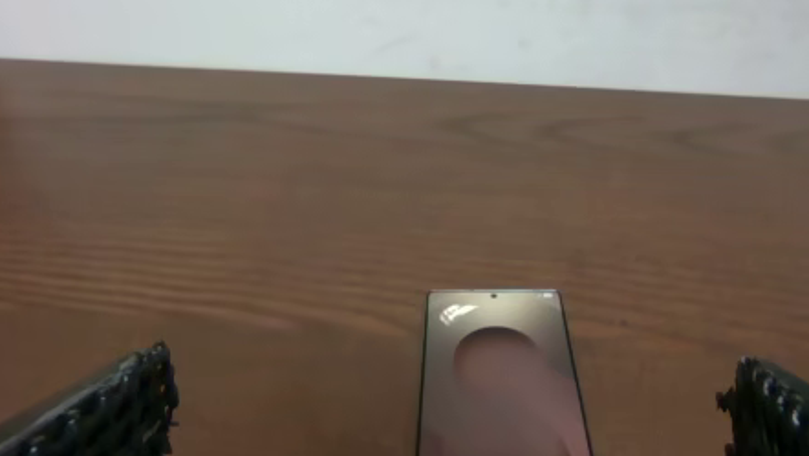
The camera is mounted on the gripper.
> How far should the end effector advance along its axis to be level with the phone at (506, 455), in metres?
0.113 m
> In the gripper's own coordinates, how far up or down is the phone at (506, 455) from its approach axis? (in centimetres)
15.4 cm down
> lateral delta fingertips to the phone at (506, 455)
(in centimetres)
1.9 cm to the right
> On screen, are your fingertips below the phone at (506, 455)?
no
